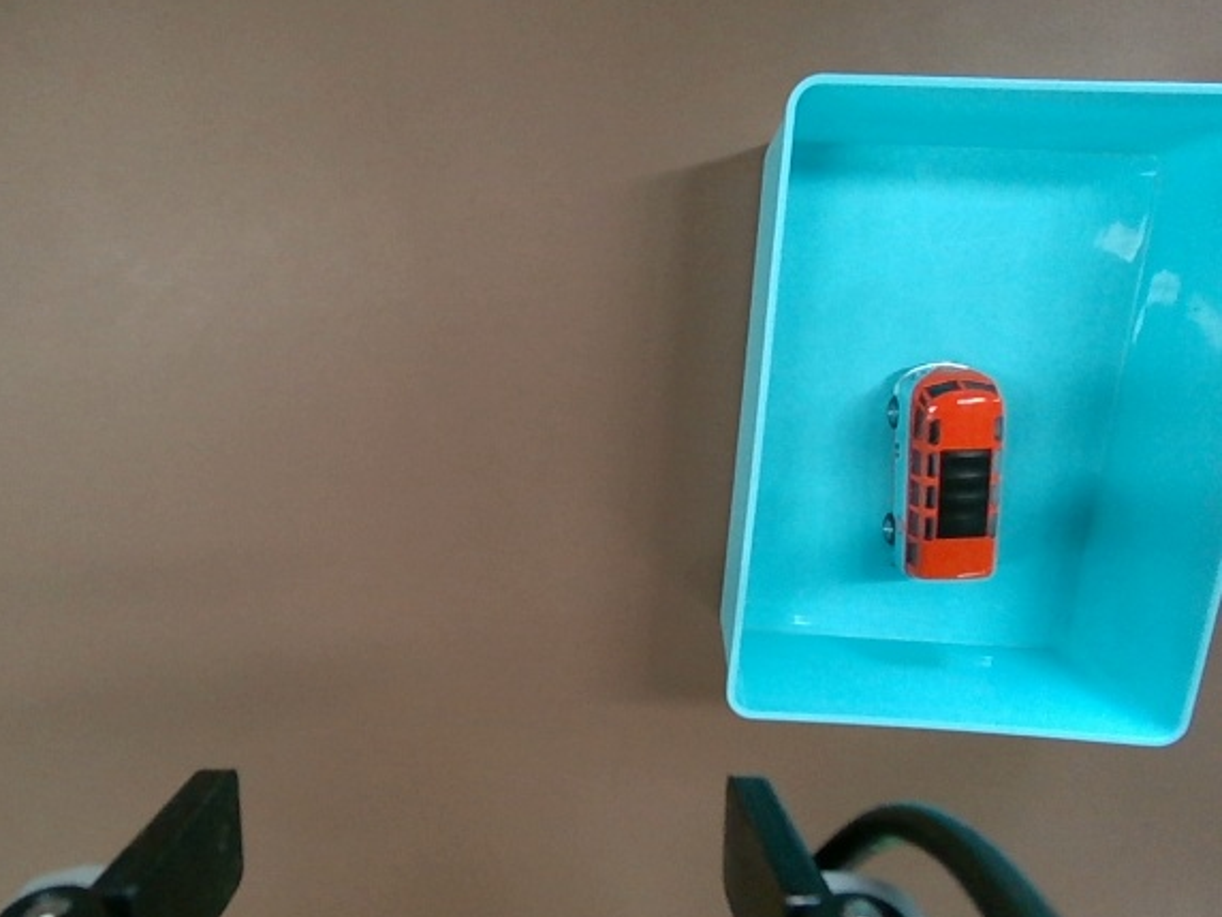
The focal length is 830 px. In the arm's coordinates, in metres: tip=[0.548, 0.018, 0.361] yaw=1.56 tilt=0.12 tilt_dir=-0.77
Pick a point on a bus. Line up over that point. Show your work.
Bus: at (945, 473)
Where the gripper would land: (566, 470)
Gap right in the image ≈ 0.210 m
Gap up in the image ≈ 0.007 m
Image right, in the arm's axes = (cos(yaw), sin(yaw)) = (cos(1.56), sin(1.56)) = (0.011, 1.000)
Image up, in the arm's axes = (-sin(yaw), cos(yaw)) = (-1.000, 0.011)
Move = gap right × image right + gap up × image up = 0.210 × (0.011, 1.000) + 0.007 × (-1.000, 0.011) = (-0.005, 0.210) m
Goal = tip + move = (0.548, 0.018) + (-0.005, 0.210) = (0.543, 0.228) m
Length of the move = √((-0.005)² + 0.210²) = 0.210 m
Lined up to begin with (within 0.02 m)? 0.210 ≥ 0.02, so no
